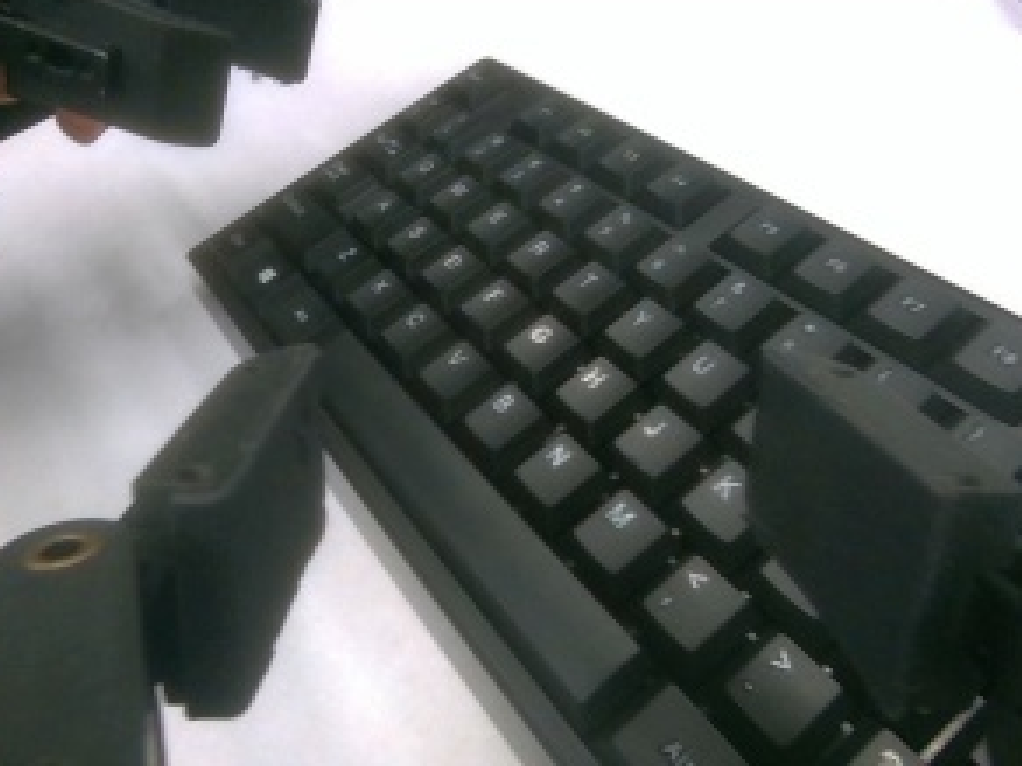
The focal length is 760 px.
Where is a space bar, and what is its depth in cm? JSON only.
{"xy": [568, 638], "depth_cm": 13.6}
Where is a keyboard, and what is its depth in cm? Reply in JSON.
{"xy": [544, 281], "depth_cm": 19.3}
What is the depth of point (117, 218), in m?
0.298
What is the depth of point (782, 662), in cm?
12.4
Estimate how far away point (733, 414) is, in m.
0.159
